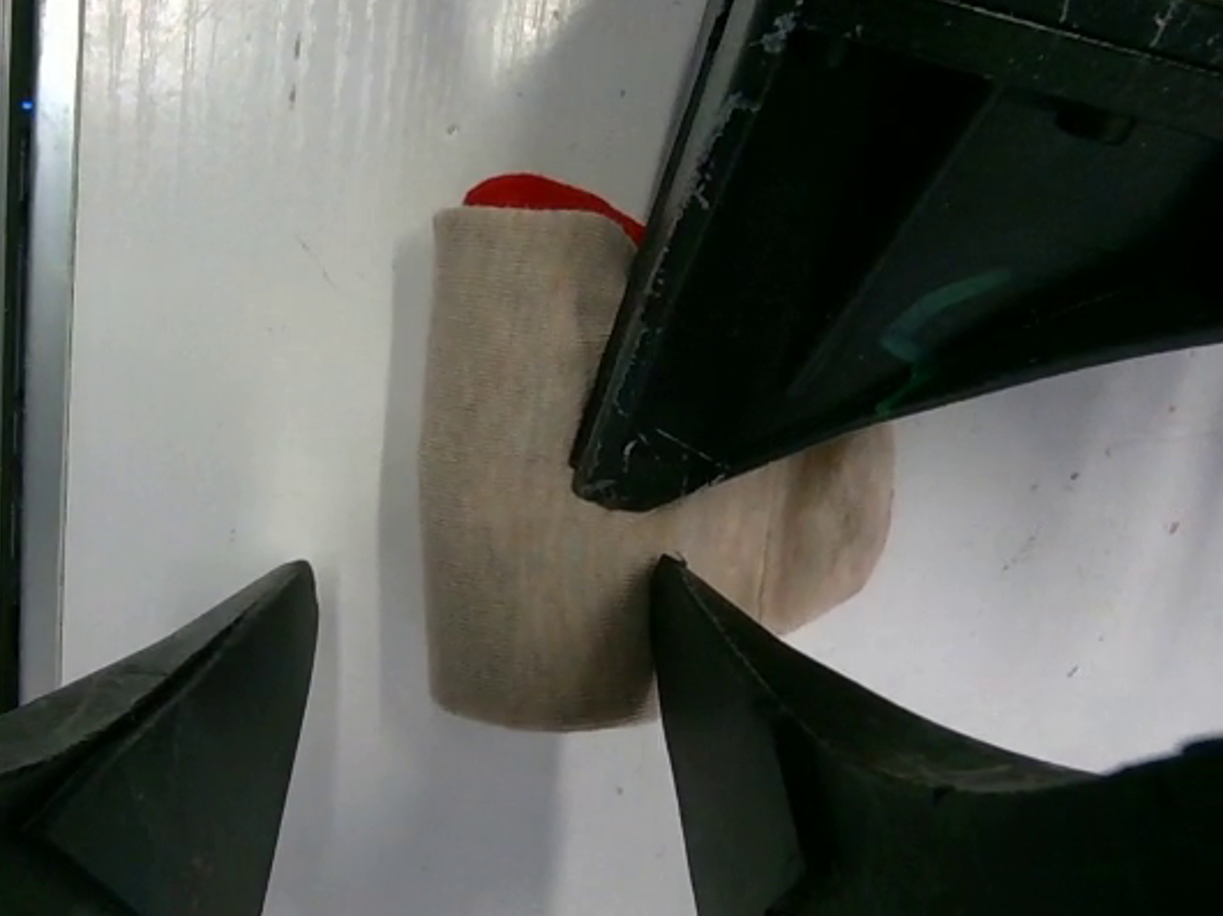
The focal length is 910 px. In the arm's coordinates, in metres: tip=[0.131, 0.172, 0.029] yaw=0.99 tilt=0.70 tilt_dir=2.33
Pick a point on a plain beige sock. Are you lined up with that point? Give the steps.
Plain beige sock: at (529, 545)
Where the gripper would land if lowered straight down: (480, 583)
Gap right in the image ≈ 0.007 m
Gap up in the image ≈ 0.008 m
Image right, in the arm's axes = (cos(yaw), sin(yaw)) = (cos(0.99), sin(0.99)) = (0.549, 0.836)
Image up, in the arm's axes = (-sin(yaw), cos(yaw)) = (-0.836, 0.549)
Move = gap right · image right + gap up · image up = 0.007 · (0.549, 0.836) + 0.008 · (-0.836, 0.549) = (-0.003, 0.010) m
Goal = tip + move = (0.131, 0.172) + (-0.003, 0.010) = (0.128, 0.182) m
Distance to move = √((-0.003)² + 0.010²) = 0.010 m
Lined up (within 0.02 m)? 0.010 < 0.02, so yes
